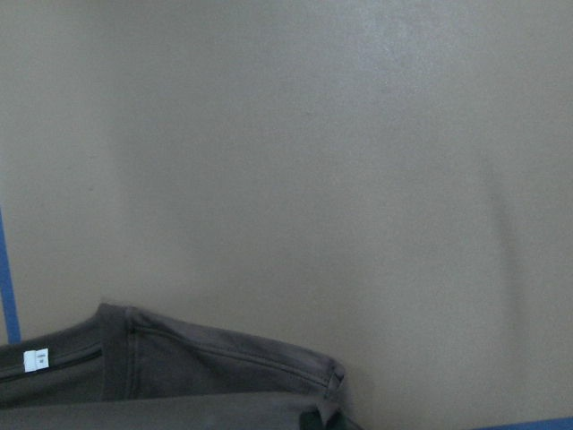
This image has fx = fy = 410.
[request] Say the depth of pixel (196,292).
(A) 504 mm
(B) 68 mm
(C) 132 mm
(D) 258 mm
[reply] D
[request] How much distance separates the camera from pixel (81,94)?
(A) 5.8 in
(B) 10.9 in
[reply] B
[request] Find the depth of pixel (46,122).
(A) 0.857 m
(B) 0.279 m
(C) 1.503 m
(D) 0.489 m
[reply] B
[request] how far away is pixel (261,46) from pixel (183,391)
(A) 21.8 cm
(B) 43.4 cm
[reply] A
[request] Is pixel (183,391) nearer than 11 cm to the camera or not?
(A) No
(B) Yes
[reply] A
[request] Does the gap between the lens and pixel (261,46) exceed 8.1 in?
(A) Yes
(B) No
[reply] A
